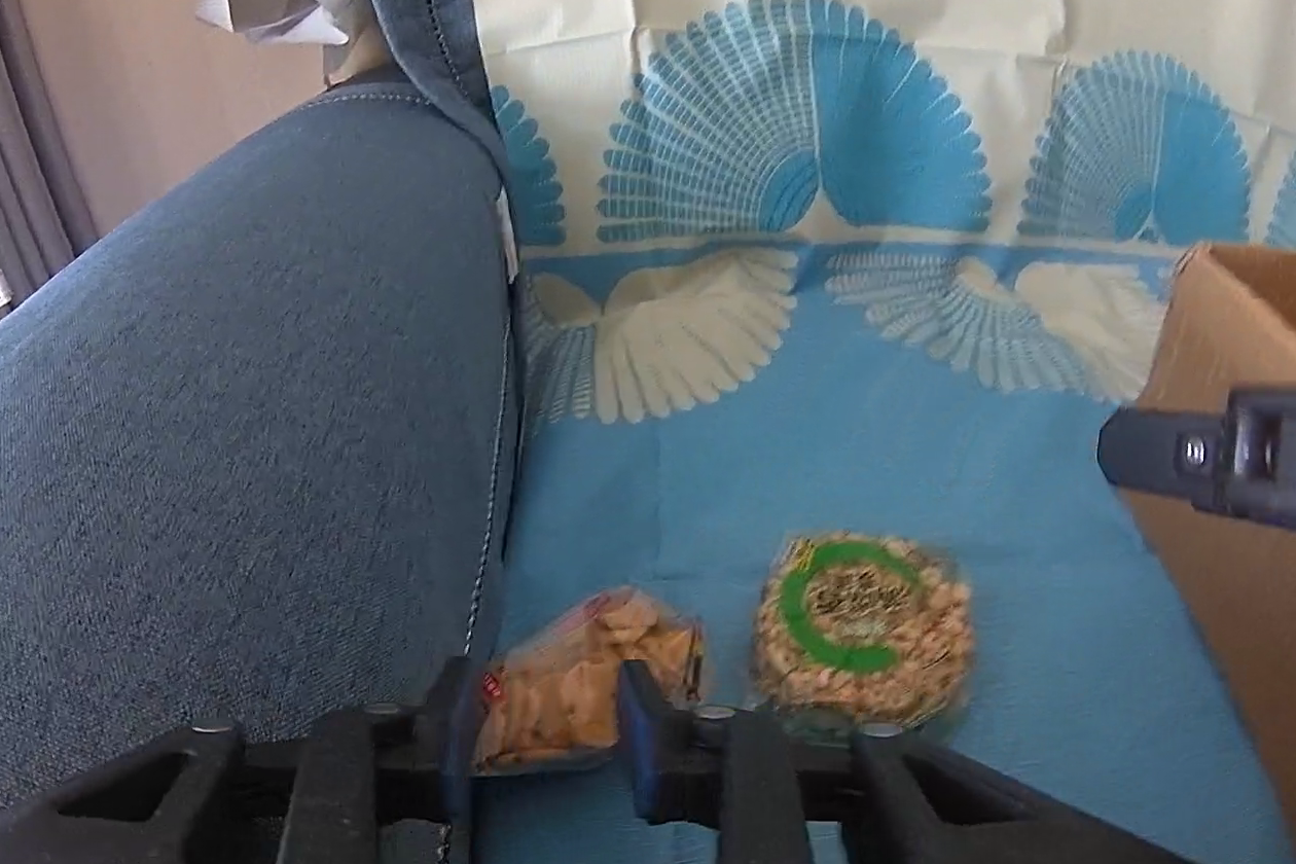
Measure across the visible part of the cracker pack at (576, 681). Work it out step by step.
Actual size ≈ 4.1 cm
Opposite edges: (543, 631), (616, 742)
Size in pixels = √((616 − 543)² + (742 − 631)²) = 133 px
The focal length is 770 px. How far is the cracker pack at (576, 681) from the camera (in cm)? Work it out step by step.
Depth = focal length × actual size / size in pixels = 770 × 4.1 / 133 = 23.7 cm
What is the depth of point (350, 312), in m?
0.225
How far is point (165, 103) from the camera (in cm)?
61.7
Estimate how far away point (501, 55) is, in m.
0.414
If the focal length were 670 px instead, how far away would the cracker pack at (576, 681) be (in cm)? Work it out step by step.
Depth = focal length × actual size / size in pixels = 670 × 4.1 / 133 = 20.7 cm
